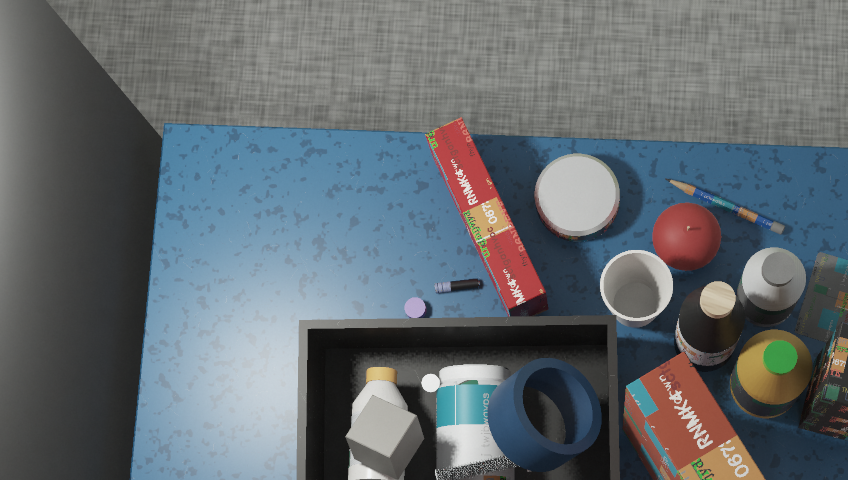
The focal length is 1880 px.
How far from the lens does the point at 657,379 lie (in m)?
1.555

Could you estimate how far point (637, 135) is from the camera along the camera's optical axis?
2.864 metres

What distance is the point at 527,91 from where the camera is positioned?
2.895 metres

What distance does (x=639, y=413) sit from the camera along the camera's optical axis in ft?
5.185

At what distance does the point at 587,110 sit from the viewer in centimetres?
288.0

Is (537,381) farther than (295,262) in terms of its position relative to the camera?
No

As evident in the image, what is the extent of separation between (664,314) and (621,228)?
0.321 ft

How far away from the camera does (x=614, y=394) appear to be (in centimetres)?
174.0

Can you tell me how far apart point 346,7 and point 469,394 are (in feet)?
4.191

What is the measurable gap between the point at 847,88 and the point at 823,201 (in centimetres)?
101.4

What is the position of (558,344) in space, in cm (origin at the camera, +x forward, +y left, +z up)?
(186.7, -13.4, -10.4)

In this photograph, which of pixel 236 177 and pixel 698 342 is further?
pixel 236 177

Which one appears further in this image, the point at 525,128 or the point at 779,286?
the point at 525,128

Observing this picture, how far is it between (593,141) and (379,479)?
41.7 cm

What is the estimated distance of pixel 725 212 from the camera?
1890 millimetres

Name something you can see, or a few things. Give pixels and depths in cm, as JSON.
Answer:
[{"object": "coin", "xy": [430, 382], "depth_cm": 182.3}]

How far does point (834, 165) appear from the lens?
1890 millimetres

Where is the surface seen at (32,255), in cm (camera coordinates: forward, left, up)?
(163.0, 34.0, -1.3)
